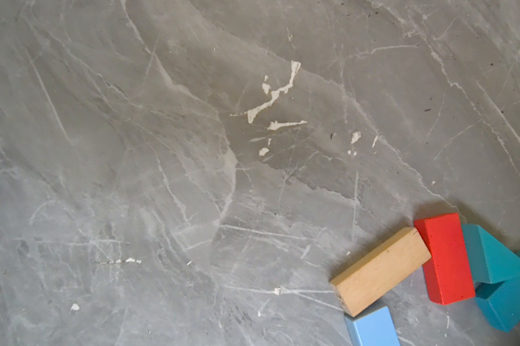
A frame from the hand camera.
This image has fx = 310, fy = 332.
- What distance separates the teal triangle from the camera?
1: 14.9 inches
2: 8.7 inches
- 2: 8.7 inches
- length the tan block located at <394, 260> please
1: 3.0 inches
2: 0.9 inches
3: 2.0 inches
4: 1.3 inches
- 1: 3.0 inches
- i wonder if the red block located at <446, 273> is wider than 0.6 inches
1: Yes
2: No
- 1: Yes
